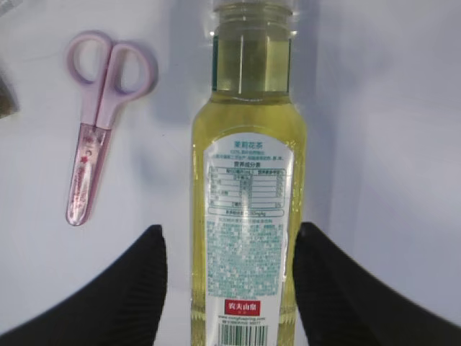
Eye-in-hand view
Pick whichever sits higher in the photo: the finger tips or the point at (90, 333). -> the finger tips
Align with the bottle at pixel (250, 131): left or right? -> right
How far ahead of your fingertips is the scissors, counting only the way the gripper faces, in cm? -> 11.7 centimeters
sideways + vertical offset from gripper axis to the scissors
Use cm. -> left: 7.4 centimeters; up: 1.7 centimeters
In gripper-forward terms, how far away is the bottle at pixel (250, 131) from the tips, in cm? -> 5.6 centimeters
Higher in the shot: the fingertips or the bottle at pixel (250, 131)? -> the bottle at pixel (250, 131)
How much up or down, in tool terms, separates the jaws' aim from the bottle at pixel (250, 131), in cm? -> up: 1.7 centimeters
